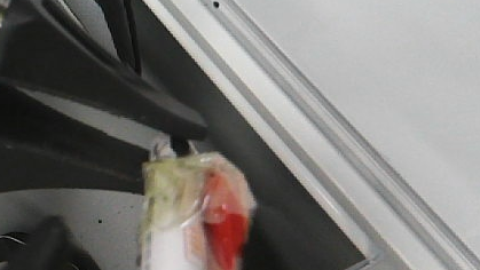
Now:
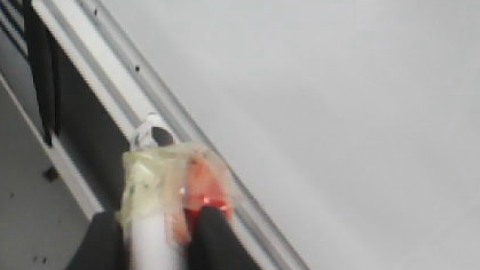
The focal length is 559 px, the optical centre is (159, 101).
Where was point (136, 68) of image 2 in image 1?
[215, 3]
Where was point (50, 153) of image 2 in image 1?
hidden
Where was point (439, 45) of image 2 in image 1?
out of view
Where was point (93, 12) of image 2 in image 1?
out of view
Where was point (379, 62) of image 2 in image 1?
out of view
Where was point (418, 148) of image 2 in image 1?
out of view
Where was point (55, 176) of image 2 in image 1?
hidden
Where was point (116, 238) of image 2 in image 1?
on the gripper
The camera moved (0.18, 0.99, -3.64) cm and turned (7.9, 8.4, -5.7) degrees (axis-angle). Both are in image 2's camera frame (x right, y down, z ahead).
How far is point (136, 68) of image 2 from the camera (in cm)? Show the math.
In image 1: (215, 3)
Lens distortion: small
With the camera's turn undone = (215, 3) rotated by (-7.9, -8.4, 5.7) degrees = (138, 83)
Shift in y = 83 - 68 = 15 px
Pixels from centre = 83 - 101 = -18 px
Depth = (focal length × move down - pixels from centre × move ahead) / shift = (559 × 0.99 - (-18) × (-3.64)) / 15 = (553.41 - 65.52) / 15 = 487.89 / 15 = 32.5 cm
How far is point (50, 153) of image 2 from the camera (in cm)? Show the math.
In image 1: hidden, so can't triangulate
Depth ≈ 72.2 cm
